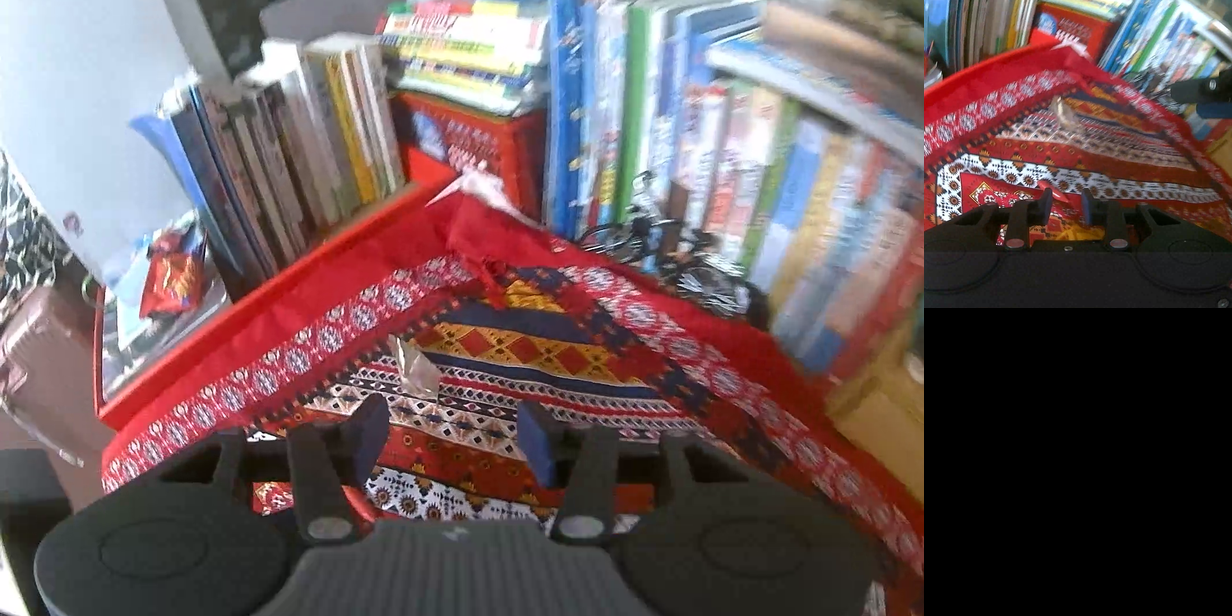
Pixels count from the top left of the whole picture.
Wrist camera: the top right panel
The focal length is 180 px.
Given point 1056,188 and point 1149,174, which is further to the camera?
point 1149,174

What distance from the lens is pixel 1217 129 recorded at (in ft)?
1.12

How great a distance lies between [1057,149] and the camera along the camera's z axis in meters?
0.25

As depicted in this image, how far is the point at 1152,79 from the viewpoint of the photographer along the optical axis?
0.38 metres

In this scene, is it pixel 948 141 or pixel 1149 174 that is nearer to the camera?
pixel 948 141

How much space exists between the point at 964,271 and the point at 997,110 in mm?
255

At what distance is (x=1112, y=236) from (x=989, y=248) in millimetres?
48

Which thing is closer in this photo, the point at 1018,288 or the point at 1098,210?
the point at 1018,288

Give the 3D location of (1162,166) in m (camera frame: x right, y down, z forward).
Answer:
(0.157, 0.024, 0.303)

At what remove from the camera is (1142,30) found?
30.4 centimetres

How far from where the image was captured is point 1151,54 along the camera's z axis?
0.34m

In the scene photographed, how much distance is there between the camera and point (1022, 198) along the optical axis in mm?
202

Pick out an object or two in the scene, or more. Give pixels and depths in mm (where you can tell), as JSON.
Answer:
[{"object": "crumpled clear wrapper", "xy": [1064, 113]}, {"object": "small red scrap", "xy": [1053, 190]}, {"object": "patterned cloth", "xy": [974, 133], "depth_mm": 223}]

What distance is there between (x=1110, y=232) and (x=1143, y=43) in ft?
1.34

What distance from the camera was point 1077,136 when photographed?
0.28m

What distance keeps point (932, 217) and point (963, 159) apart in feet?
0.30

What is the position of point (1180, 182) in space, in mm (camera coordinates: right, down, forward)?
(199, 56, 297)

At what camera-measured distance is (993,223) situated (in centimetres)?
7.8
